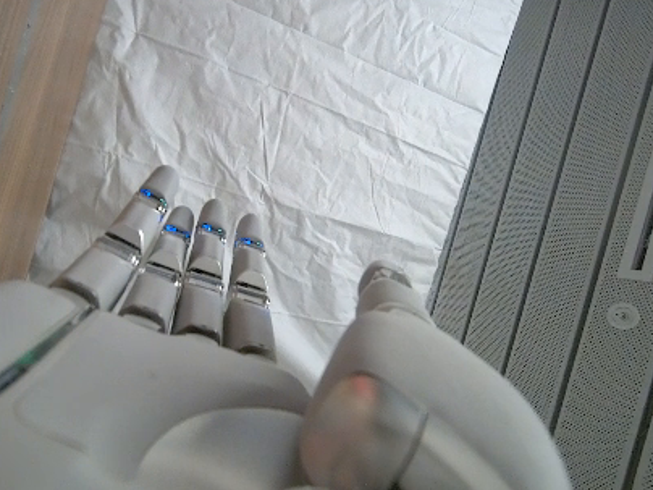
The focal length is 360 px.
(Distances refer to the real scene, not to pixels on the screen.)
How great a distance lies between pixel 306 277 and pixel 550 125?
1386 millimetres

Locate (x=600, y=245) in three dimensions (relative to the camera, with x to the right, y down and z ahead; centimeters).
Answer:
(87.6, 0.1, 140.2)

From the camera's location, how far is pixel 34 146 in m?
0.404

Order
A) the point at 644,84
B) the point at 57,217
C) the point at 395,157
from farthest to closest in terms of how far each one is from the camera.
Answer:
the point at 644,84 → the point at 395,157 → the point at 57,217

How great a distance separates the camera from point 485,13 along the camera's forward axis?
91.2cm

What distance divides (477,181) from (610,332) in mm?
795

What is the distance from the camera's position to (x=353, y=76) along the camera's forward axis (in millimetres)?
777

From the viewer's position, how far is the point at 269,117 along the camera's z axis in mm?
699

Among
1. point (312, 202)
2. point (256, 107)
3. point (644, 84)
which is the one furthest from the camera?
point (644, 84)

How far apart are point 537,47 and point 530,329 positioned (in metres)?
1.150

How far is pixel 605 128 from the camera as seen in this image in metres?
1.499

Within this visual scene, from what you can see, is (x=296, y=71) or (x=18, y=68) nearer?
(x=18, y=68)

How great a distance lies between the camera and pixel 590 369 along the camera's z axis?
1.316 meters

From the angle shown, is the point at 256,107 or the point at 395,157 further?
the point at 395,157

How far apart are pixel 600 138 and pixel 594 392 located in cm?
80.7

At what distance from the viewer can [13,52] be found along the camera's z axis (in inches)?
11.58

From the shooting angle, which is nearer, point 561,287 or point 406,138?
point 406,138

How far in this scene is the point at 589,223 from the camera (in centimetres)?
144.8

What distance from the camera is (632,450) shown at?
1.183m

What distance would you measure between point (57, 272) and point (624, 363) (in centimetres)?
152.6

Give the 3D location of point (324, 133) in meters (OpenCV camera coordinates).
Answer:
(-0.012, -0.213, 0.757)

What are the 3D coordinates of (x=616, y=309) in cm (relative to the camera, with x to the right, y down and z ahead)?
(86.3, 18.5, 131.1)

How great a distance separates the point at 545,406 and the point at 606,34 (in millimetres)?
1277
